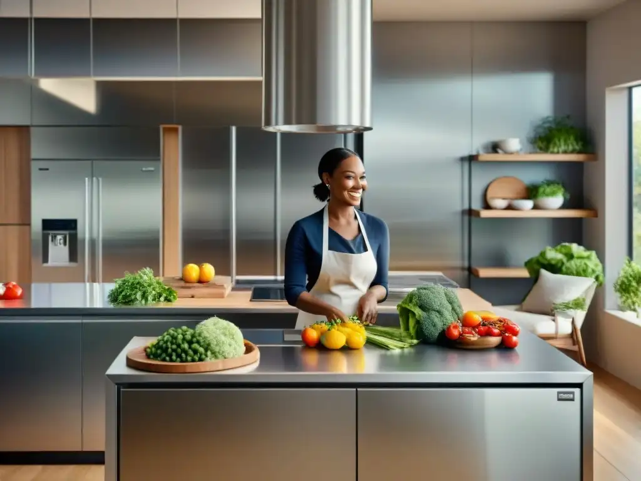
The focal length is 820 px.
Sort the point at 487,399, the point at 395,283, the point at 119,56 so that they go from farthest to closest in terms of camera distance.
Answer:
the point at 119,56 → the point at 395,283 → the point at 487,399

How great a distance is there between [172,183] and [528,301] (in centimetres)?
293

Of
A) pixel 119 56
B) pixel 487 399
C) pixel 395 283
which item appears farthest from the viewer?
pixel 119 56

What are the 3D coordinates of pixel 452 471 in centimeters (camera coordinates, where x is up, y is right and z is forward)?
(-73, 42, 259)

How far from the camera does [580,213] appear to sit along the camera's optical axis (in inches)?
258

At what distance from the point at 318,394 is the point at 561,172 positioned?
4.84 meters

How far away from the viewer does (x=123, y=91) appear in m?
6.39

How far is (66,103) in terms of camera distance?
6402 mm

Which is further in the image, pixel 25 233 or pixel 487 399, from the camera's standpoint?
pixel 25 233

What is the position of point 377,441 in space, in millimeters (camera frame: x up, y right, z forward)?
(-637, 182, 2590)

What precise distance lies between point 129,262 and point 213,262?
2.18 feet

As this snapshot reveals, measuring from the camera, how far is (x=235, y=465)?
2.57m

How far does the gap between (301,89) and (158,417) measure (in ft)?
5.12

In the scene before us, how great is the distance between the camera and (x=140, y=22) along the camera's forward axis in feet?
20.8

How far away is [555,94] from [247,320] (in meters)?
3.82

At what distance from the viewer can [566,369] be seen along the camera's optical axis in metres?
2.62

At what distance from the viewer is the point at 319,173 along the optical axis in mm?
3477

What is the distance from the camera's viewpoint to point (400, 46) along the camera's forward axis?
22.0 ft

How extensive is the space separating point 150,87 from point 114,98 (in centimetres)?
29

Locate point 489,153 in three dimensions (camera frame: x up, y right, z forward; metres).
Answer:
(0.72, 1.40, 6.76)

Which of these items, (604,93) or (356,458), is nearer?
(356,458)

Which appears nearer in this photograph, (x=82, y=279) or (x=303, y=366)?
(x=303, y=366)

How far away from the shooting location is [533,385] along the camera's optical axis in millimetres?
2598
